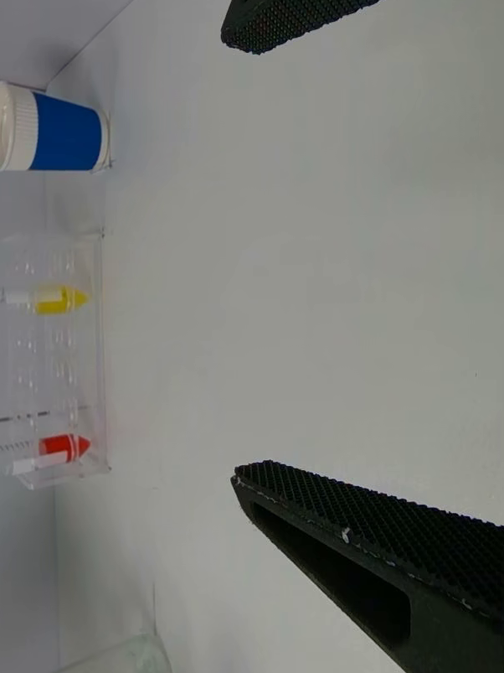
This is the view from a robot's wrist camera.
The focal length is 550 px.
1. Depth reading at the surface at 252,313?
348 millimetres
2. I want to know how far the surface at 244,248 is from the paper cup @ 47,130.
241 millimetres
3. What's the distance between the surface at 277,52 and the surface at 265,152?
58 millimetres
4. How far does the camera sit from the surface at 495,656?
66 millimetres
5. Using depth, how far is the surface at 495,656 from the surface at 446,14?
242 millimetres
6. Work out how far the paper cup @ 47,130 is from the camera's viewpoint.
466 millimetres
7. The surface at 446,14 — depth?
222 millimetres
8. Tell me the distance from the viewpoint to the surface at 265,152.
327 millimetres
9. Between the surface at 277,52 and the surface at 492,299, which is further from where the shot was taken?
the surface at 277,52
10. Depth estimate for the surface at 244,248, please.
350 millimetres
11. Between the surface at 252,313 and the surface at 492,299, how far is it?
163 millimetres
